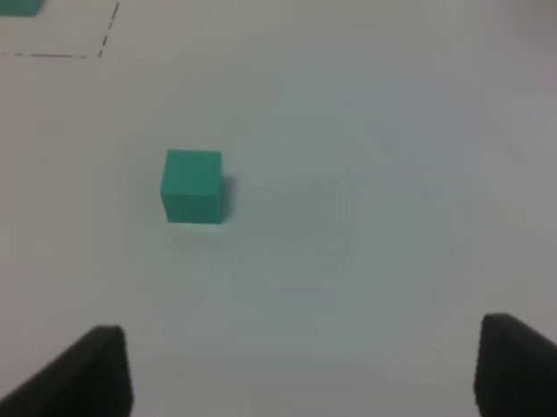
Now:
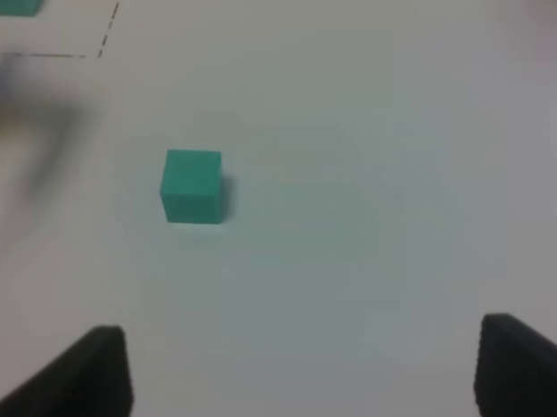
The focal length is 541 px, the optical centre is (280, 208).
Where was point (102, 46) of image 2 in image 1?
[103, 46]
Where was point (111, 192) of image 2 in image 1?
[111, 192]
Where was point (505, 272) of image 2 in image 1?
[506, 271]
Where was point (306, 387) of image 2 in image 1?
[306, 387]
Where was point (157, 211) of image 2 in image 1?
[157, 211]
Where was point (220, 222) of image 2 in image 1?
[221, 222]
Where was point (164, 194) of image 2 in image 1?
[164, 194]
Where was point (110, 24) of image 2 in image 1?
[109, 24]
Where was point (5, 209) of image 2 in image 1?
[5, 209]
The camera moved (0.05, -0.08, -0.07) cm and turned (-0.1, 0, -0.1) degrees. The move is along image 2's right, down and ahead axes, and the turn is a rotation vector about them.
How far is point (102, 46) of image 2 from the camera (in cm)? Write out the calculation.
In image 1: (103, 46)
Lens distortion: small
Corrected for the turn = (103, 46) rotated by (0.1, 0, 0.1) degrees = (103, 45)
Shift in x = 103 - 102 = 1 px, too small to triangulate
Estimated depth ≈ 51.4 cm
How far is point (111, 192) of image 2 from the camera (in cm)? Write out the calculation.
In image 1: (111, 192)
Lens distortion: small
Corrected for the turn = (111, 192) rotated by (0.1, 0, 0.1) degrees = (111, 191)
Shift in y = 191 - 192 = -1 px, too small to triangulate
Estimated depth ≈ 41.8 cm
